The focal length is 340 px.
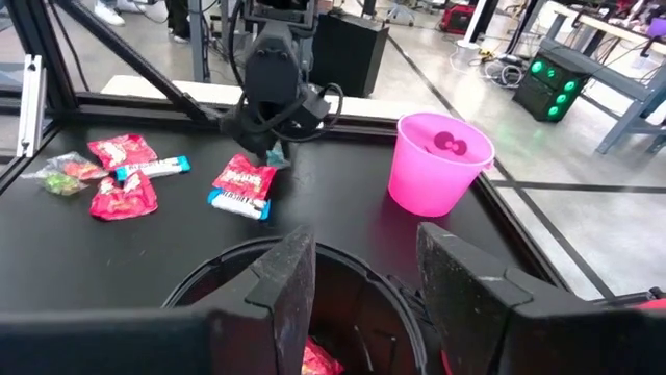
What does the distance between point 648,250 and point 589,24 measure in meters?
1.961

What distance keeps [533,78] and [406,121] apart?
3.264 meters

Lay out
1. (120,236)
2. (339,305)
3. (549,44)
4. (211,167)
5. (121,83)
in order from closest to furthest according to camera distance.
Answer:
(339,305)
(120,236)
(211,167)
(121,83)
(549,44)

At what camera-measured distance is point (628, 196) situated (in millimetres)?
2270

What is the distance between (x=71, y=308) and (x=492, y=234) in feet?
1.802

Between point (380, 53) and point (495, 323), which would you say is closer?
point (495, 323)

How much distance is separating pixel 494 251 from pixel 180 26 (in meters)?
3.169

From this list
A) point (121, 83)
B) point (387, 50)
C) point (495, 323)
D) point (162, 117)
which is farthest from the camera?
point (387, 50)

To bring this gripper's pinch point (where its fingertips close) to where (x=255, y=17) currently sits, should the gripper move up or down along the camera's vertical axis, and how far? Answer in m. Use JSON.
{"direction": "up", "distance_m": 0.204}

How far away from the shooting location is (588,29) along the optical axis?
3031mm

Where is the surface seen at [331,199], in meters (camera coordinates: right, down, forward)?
(0.000, 0.021, 0.526)

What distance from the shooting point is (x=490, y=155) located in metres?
0.486

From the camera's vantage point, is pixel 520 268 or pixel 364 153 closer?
pixel 520 268

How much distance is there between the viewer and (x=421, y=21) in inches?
199.13

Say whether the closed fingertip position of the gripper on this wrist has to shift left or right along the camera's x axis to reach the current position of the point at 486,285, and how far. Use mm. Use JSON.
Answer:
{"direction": "right", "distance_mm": 20}

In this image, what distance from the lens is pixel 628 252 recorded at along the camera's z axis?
1.821m

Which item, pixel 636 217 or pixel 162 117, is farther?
pixel 636 217

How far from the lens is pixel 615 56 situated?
2886 millimetres

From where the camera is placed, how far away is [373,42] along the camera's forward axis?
251.0 centimetres

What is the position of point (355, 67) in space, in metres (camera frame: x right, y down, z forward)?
(0.186, -0.934, 2.665)

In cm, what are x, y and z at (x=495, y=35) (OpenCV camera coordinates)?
(214.7, -195.7, 439.3)

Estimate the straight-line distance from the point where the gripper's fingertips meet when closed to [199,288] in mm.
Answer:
183

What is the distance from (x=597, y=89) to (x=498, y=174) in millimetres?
1697

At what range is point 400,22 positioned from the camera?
16.190 ft

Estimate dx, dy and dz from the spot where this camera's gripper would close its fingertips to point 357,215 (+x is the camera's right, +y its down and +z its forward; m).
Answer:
(0.028, 0.025, 0.400)

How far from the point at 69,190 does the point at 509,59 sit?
4091 mm

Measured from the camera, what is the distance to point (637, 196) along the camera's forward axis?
2289mm
